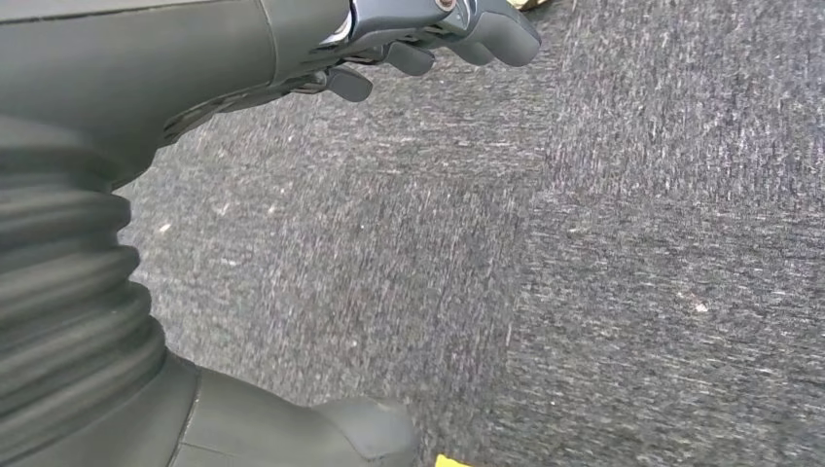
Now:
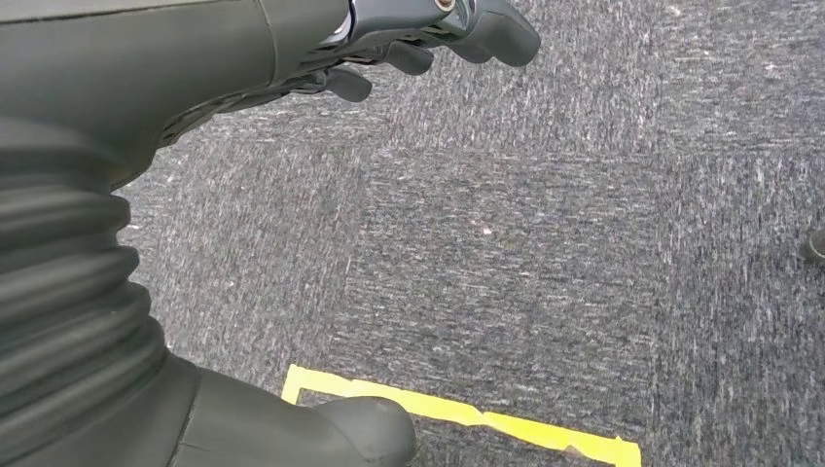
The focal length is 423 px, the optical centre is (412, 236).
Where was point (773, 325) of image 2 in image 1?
out of view
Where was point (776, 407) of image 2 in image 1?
out of view
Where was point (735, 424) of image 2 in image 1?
out of view
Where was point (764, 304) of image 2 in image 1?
out of view
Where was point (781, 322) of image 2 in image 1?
out of view
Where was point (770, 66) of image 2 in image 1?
out of view
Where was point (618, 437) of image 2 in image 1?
out of view
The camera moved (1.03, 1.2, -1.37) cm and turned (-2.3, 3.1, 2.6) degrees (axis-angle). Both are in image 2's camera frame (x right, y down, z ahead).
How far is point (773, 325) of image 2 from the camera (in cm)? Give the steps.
Match in image 1: out of view, so can't triangulate
Depth ≈ 37.2 cm
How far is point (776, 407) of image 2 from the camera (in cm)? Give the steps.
Match in image 1: out of view, so can't triangulate
Depth ≈ 35.3 cm
